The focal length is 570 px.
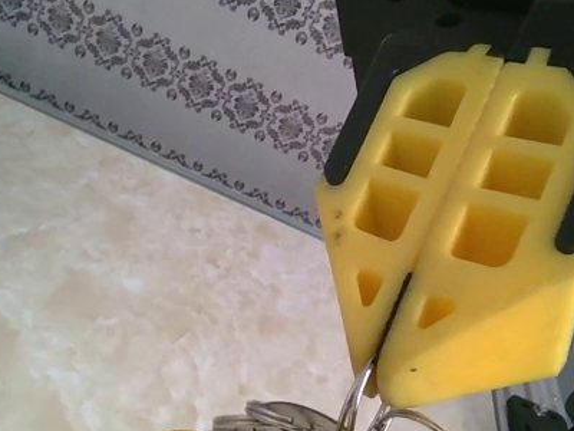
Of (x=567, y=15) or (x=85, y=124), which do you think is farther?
(x=85, y=124)

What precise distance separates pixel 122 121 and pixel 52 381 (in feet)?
1.38

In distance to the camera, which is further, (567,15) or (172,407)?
(172,407)

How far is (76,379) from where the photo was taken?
0.41 meters

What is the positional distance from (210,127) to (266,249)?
0.644 feet

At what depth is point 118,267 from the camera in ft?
1.69

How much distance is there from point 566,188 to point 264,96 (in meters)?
0.62

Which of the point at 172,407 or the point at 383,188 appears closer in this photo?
the point at 383,188

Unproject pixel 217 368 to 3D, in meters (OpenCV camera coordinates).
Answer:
(-0.058, 0.128, 0.469)

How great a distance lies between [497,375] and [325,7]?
58.7 centimetres

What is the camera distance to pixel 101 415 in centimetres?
39.9

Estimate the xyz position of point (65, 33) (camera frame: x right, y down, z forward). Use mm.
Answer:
(-264, -216, 700)

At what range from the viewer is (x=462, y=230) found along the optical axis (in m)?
0.10

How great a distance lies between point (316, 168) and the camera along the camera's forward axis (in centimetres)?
72.9

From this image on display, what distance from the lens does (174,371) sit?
0.45m

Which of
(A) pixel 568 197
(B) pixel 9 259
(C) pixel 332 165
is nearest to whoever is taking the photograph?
(A) pixel 568 197

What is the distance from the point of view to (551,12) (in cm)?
10.7

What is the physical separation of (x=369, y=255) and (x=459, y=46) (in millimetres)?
48

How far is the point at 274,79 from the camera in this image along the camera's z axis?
679 mm

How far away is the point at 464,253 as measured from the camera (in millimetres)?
99

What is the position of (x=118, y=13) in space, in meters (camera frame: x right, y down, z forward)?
(-0.194, -0.232, 0.675)

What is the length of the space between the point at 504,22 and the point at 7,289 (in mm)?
438

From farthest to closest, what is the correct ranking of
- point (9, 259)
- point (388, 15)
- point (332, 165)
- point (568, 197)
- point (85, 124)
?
point (85, 124)
point (9, 259)
point (388, 15)
point (332, 165)
point (568, 197)
